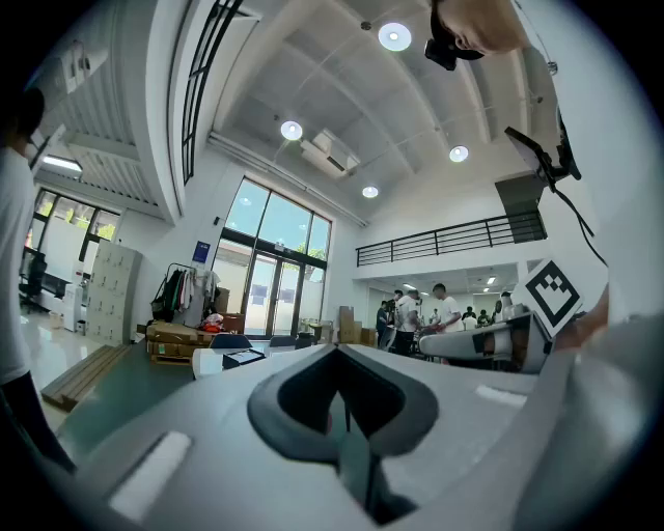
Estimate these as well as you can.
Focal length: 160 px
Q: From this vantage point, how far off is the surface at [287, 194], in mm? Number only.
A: 4397
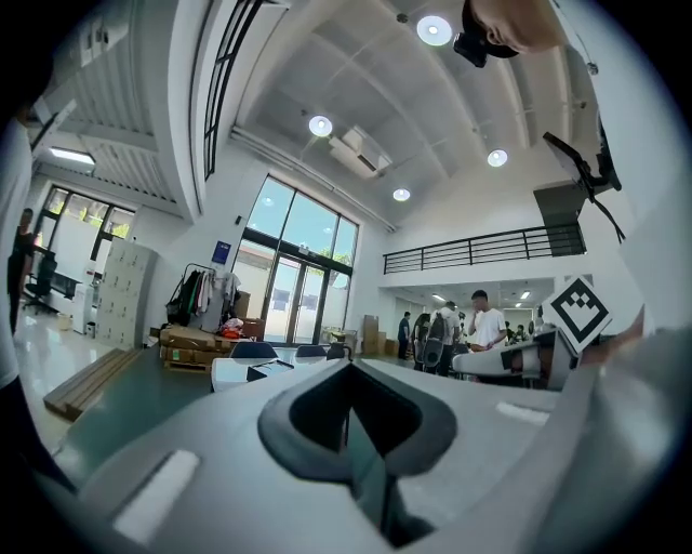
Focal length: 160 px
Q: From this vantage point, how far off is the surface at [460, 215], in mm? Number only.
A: 4019
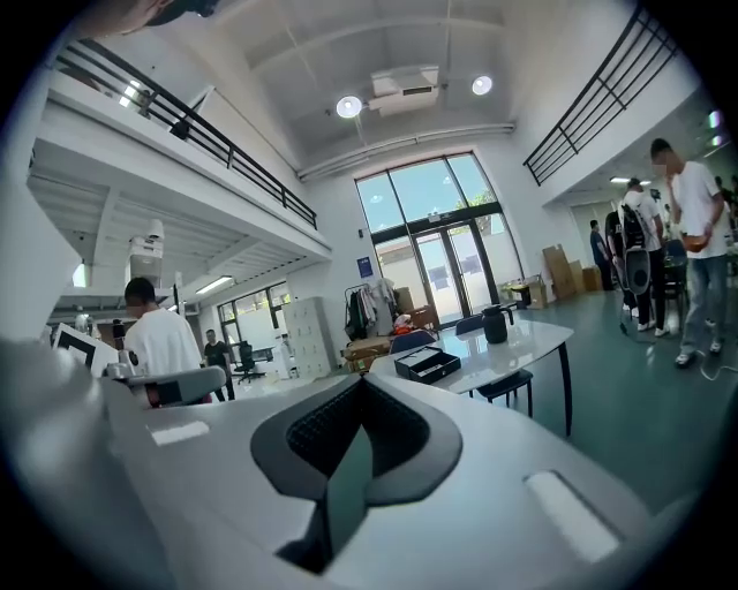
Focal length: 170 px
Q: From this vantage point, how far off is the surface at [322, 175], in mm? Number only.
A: 3853
